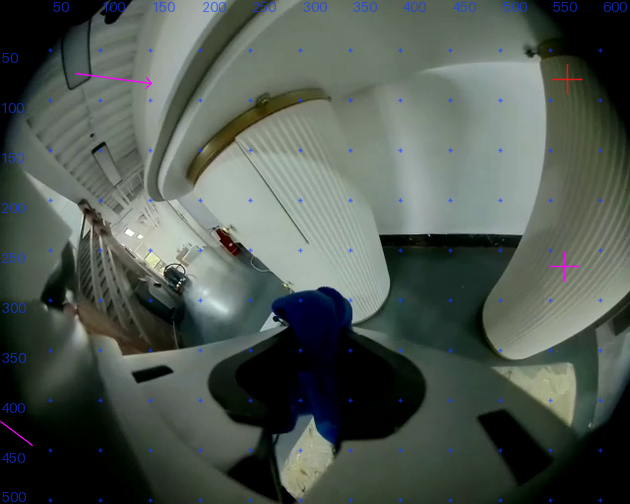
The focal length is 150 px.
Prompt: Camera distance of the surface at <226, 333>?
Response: approximately 0.934 meters

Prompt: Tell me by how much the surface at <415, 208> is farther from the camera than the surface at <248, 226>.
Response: approximately 0.282 meters

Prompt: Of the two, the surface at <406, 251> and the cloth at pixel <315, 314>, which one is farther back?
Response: the surface at <406, 251>

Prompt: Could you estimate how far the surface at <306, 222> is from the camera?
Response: approximately 0.274 meters

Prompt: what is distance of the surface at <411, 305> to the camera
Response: approximately 0.536 meters

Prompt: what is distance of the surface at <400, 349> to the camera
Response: approximately 0.064 meters

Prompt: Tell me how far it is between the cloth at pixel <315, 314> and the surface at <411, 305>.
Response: approximately 0.614 meters

